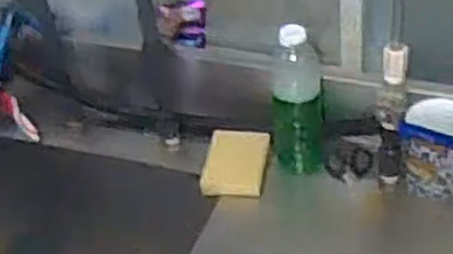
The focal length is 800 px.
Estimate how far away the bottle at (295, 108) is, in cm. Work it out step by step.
Edges: (297, 24), (297, 175)
Actual size: about 19.1 cm
Apparent size = 175 - 24 = 151 px
Depth = focal length * actual size / apparent size = 800 * 19.1 / 151 = 101.2 cm
